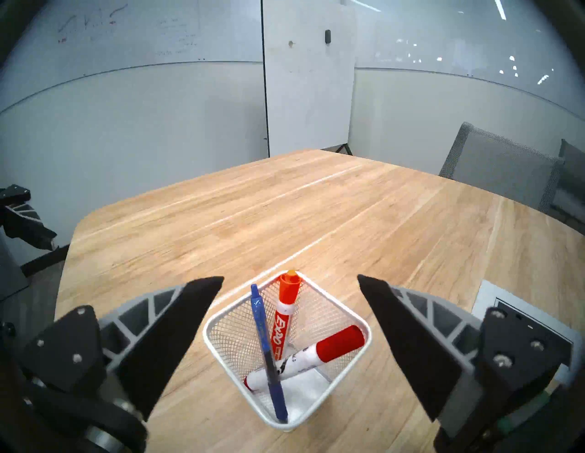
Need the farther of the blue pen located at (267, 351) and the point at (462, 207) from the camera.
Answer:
The point at (462, 207).
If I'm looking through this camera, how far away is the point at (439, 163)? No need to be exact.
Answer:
Approximately 2196mm.
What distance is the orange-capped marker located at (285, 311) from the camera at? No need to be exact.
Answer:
Approximately 195mm.
